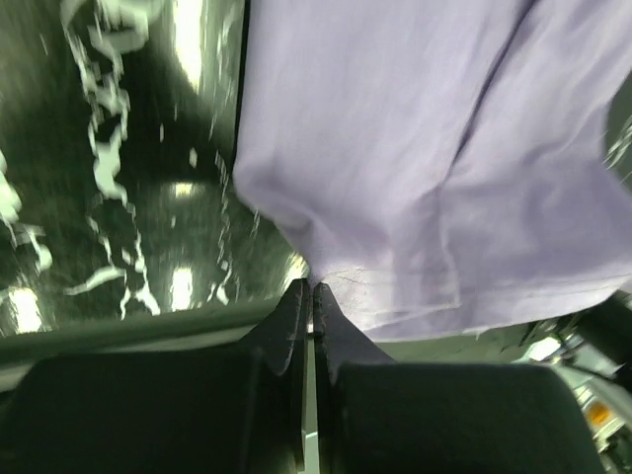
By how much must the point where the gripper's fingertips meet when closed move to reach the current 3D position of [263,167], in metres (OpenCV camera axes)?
(-0.022, -0.052, 0.020)

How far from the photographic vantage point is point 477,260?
234 millimetres

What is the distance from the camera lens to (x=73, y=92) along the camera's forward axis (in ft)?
0.400

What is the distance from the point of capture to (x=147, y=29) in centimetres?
12.1

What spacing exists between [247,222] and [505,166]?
0.162 meters

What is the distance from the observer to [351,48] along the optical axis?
15.6cm

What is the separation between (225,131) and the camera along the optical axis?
151mm

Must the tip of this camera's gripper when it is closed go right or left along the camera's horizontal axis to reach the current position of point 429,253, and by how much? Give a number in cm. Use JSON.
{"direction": "right", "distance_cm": 6.8}

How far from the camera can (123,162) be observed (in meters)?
0.141

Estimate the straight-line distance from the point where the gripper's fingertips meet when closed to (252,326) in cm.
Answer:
9.0

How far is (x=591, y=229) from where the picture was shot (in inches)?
9.31

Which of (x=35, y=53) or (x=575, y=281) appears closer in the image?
(x=35, y=53)

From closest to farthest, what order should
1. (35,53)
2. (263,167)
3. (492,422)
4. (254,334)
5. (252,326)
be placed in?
(492,422)
(254,334)
(35,53)
(263,167)
(252,326)

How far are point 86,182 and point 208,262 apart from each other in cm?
6.4

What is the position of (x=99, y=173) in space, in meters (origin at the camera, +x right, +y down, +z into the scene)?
(-0.080, -0.025, 0.139)

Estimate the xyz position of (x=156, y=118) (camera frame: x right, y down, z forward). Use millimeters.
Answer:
(-58, -44, 137)

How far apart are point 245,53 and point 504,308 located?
0.652 feet

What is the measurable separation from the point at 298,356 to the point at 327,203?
0.129 meters

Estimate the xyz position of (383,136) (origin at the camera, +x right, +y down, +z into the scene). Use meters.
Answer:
(0.033, -0.052, 0.191)

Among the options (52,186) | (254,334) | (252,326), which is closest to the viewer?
(254,334)

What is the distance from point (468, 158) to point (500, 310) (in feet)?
0.305

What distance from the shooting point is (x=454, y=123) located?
0.657 feet

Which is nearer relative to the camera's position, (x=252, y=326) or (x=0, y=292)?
(x=0, y=292)

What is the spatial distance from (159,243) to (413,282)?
140 mm

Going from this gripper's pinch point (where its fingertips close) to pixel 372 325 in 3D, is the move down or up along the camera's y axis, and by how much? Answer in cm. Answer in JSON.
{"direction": "down", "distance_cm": 3.0}

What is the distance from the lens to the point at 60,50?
0.115 meters
